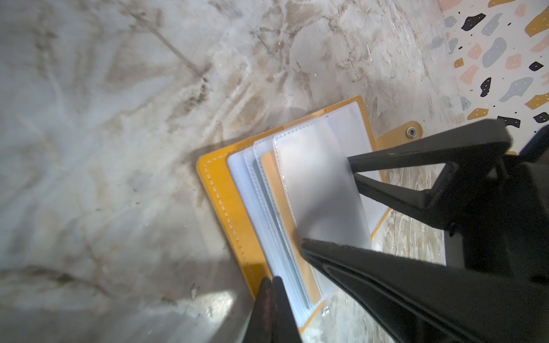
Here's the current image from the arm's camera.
Input: is the surface at (402,60) more distant from the lens than the surface at (398,280)
Options: No | Yes
Output: Yes
Input: What's the distance between the surface at (398,280) and the surface at (117,301)?
Options: 98mm | 187mm
Output: 98mm
Input: Report the point-to-point distance between the surface at (166,256) and the surface at (402,60).
Options: 640mm | 1158mm | 353mm
Output: 353mm
Input: How far does the camera sit from the surface at (117,301)?
Options: 32mm | 67mm
Output: 67mm
Input: distance the surface at (115,194) and the surface at (160,133)
Options: 9mm | 49mm | 15mm | 27mm
Output: 27mm
Input: Could you estimate how far the surface at (115,194) is from the camera?
Options: 106mm | 71mm
Output: 71mm
